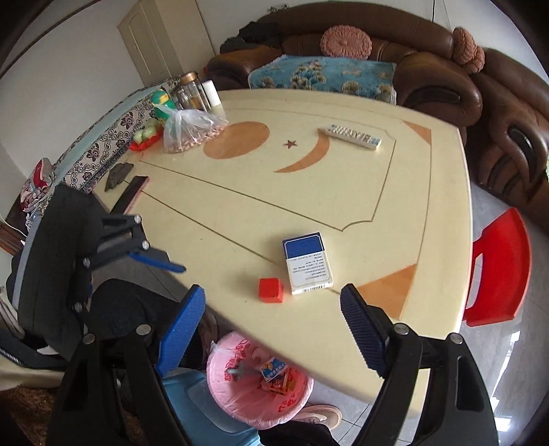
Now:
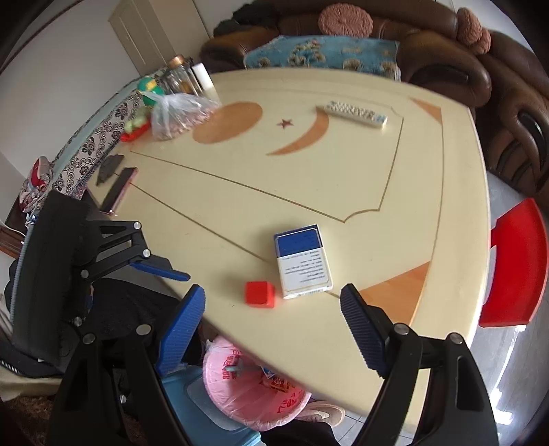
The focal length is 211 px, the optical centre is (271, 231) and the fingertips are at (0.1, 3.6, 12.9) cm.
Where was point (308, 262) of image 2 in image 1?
[312, 263]
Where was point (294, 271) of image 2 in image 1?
[301, 270]
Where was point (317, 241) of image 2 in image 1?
[319, 245]
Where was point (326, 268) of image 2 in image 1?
[327, 268]
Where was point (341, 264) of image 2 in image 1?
[340, 265]
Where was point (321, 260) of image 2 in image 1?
[323, 261]
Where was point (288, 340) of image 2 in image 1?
[295, 330]
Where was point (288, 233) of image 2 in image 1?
[295, 239]
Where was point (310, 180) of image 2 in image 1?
[312, 195]
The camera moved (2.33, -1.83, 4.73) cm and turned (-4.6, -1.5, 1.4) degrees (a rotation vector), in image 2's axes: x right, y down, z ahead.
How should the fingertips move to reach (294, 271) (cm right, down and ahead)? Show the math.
Match in image 1: (301, 270)
Lens distortion: small
With the camera's turn undone = (301, 270) rotated by (4.6, 1.5, -1.4) degrees = (307, 252)
Parallax in y = 252 - 271 = -19 px
Pixels from centre = 252 - 231 = 21 px
Depth = (focal length × move down - pixels from centre × move ahead) / parallax = (211 × (-1.83) - 21 × 4.73) / (-19) = (-386.13 - 99.33) / (-19) = -485.46 / (-19) = 25.6 cm
Right of the camera = (x - centre x) × depth / focal length = (294 - 271) × 25.6 / 211 = 2.8 cm
Down from the camera = (y - centre y) × depth / focal length = (271 - 231) × 25.6 / 211 = 4.9 cm
From the fingertips = (right, down, depth) - fingertips = (2.8, 4.9, 25.6) - (0.1, 3.6, 12.9) = (2.7, 1.3, 12.7) cm
Between the fingers? no
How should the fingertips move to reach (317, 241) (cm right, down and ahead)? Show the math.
Match in image 1: (319, 245)
Lens distortion: small
With the camera's turn undone = (319, 245) rotated by (4.6, 1.5, -1.4) degrees = (325, 227)
Parallax in y = 227 - 241 = -14 px
Pixels from centre = 227 - 231 = -4 px
Depth = (focal length × move down - pixels from centre × move ahead) / parallax = (211 × (-1.83) - (-4) × 4.73) / (-14) = (-386.13 - (-18.92)) / (-14) = -367.21 / (-14) = 26.2 cm
Right of the camera = (x - centre x) × depth / focal length = (317 - 271) × 26.2 / 211 = 5.7 cm
Down from the camera = (y - centre y) × depth / focal length = (241 - 231) × 26.2 / 211 = 1.2 cm
From the fingertips = (right, down, depth) - fingertips = (5.7, 1.2, 26.2) - (0.1, 3.6, 12.9) = (5.6, -2.4, 13.3) cm
Between the fingers? no
